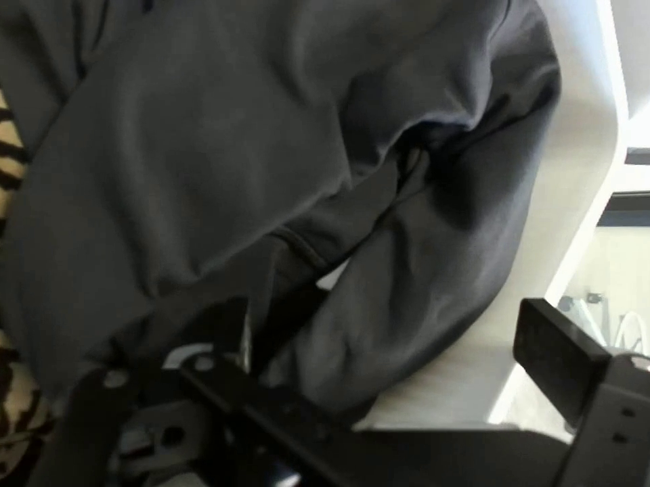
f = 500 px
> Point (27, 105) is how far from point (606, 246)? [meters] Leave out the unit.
2.997
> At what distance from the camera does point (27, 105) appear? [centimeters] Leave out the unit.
14.1
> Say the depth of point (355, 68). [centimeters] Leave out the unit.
16.1
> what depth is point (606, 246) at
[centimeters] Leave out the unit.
270.4
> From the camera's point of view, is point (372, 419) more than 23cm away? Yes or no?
No.
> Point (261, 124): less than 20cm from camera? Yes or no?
Yes.
